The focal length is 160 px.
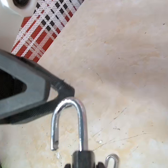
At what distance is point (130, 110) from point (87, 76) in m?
0.178

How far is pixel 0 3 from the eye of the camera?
0.491ft

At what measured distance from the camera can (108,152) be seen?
324mm

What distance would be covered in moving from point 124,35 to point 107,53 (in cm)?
7.4

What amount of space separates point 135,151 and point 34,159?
0.899 feet

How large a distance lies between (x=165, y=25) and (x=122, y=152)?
317mm

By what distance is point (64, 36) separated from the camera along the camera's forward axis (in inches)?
27.61

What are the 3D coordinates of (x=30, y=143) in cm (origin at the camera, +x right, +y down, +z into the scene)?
(-16.0, 16.6, 46.7)

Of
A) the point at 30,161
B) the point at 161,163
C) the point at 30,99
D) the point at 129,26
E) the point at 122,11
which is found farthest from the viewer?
the point at 122,11

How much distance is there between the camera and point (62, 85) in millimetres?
134

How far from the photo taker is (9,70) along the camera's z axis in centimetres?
11.1

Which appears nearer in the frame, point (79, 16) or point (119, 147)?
point (119, 147)

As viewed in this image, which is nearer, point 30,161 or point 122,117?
point 122,117

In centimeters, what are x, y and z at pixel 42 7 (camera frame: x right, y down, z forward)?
(-19.6, -33.6, 73.9)

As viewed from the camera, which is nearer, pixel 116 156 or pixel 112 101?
pixel 116 156

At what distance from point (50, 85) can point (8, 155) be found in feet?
1.616

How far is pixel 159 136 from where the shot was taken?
28.8 cm

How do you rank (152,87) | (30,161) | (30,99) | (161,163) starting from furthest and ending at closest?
(30,161) → (152,87) → (161,163) → (30,99)

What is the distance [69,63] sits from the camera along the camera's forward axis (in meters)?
0.568

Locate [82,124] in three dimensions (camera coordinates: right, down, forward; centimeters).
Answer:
(-0.1, 2.2, 8.9)

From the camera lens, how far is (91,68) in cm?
49.2

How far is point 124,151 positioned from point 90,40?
378 mm

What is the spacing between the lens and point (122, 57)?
44.0 cm
